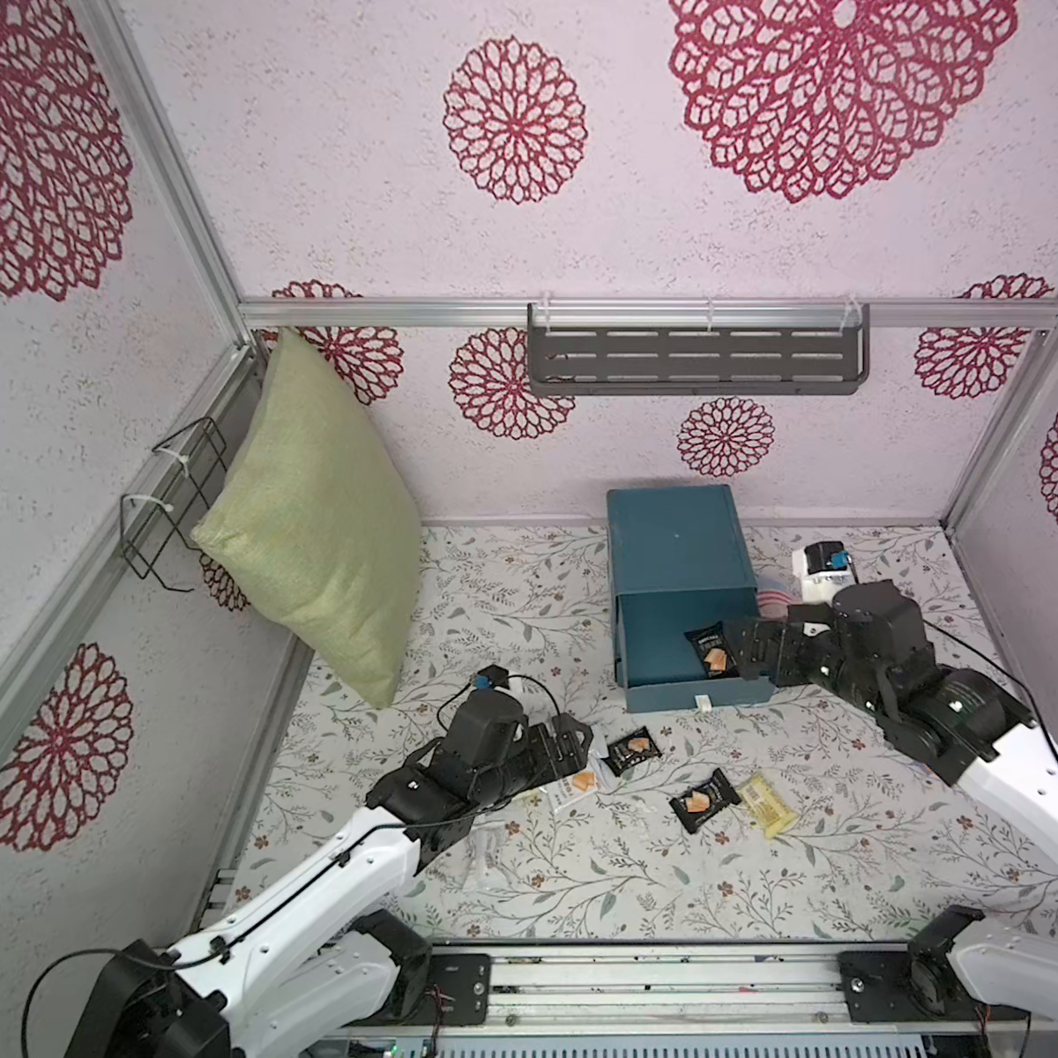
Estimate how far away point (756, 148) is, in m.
0.81
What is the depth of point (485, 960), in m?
0.78
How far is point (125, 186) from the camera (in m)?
0.76
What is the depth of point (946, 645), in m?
1.07
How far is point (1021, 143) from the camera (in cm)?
80.8
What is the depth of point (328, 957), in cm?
60.1
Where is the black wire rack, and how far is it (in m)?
(159, 531), 0.770 m
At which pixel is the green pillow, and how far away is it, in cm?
(335, 562), 85.8 cm
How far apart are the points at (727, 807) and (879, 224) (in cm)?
81.2
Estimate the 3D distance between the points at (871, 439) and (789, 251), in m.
0.39
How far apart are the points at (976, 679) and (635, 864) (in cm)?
50.8
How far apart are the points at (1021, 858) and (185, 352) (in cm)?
128.3
